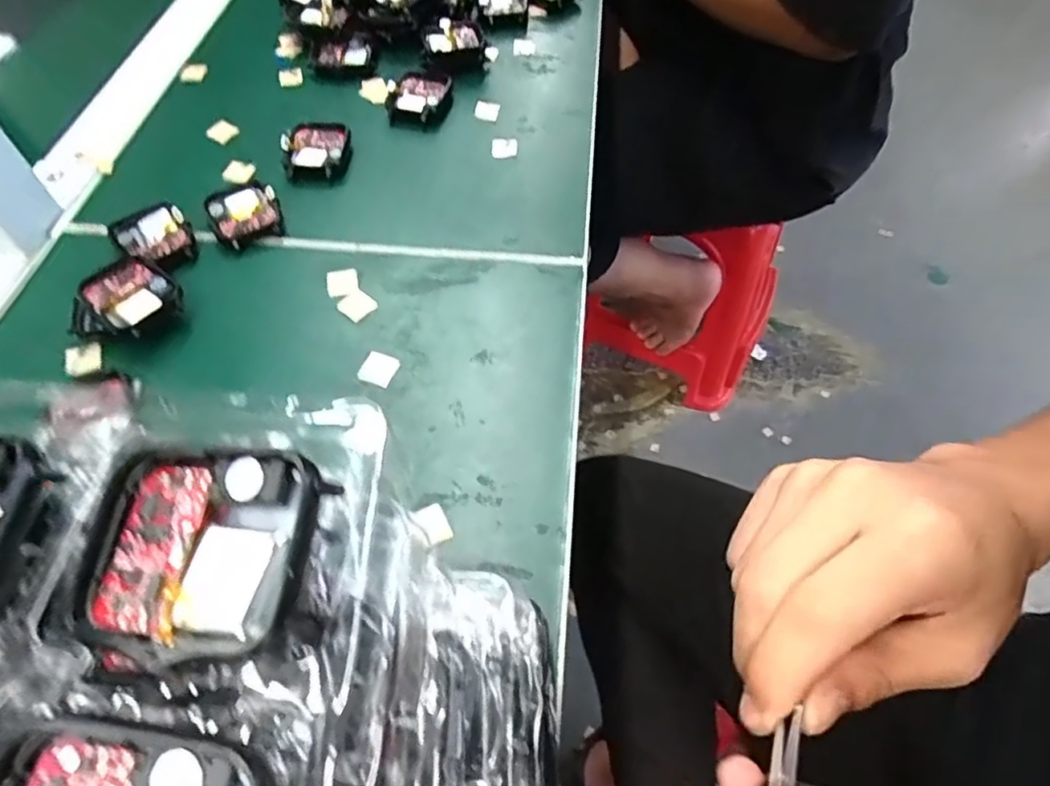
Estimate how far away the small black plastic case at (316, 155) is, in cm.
39.5
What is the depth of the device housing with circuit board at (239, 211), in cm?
35.4
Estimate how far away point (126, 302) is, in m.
0.302
